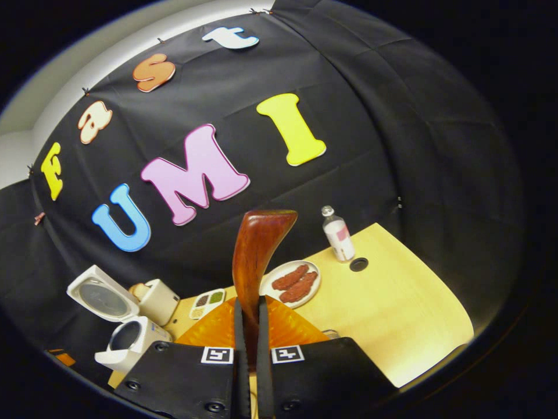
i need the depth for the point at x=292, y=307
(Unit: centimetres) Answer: About 40.9 cm
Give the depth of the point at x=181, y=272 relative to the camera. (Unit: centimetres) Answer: About 70.8 cm
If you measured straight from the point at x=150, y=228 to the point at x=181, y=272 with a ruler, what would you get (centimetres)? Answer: About 26.1 cm
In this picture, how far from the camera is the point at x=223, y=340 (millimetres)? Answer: About 72 mm
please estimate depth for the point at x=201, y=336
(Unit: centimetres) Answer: About 7.2 cm
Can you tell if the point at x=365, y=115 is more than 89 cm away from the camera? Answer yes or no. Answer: No
